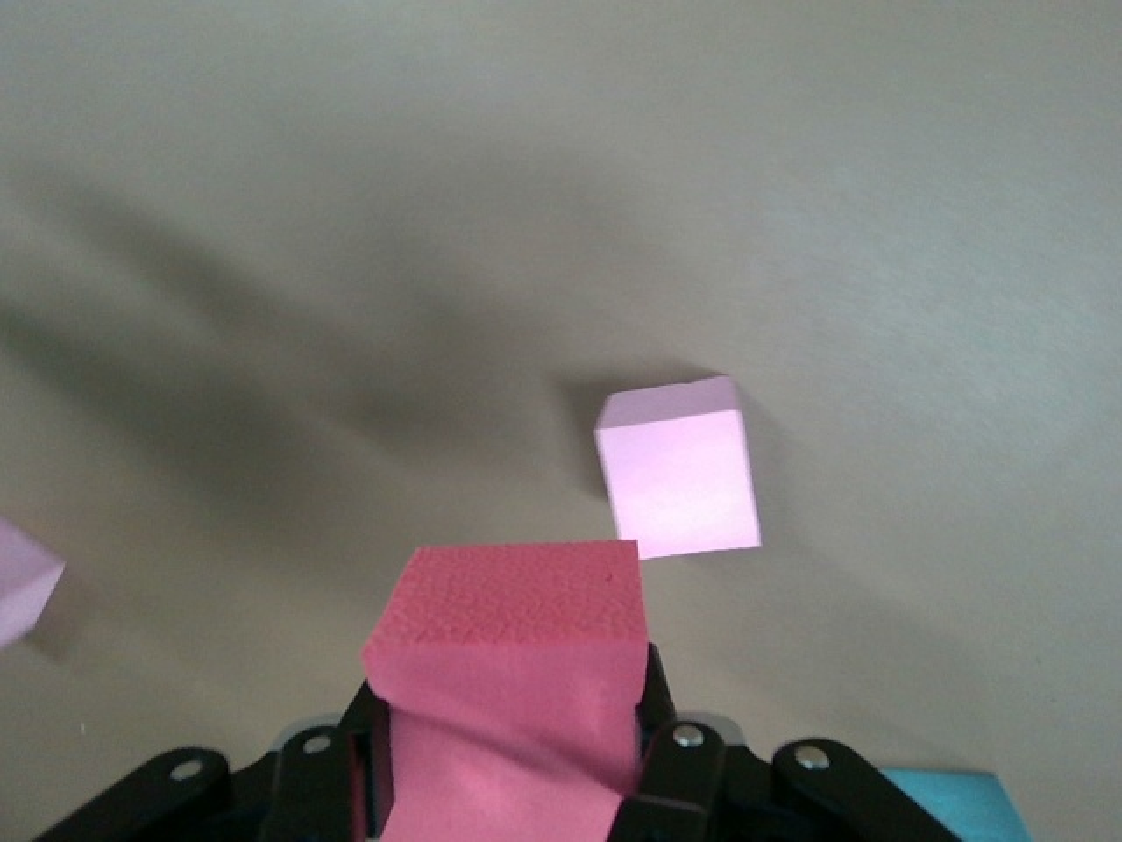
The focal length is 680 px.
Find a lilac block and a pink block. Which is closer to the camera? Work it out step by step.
Lilac block: pixel (28, 569), depth ≈ 41.7 cm
Pink block: pixel (672, 442), depth ≈ 28.5 cm
Comparison: 28.5 < 41.7
Answer: pink block
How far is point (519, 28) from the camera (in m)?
0.300
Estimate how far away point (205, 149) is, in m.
0.340
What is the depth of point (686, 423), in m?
0.282
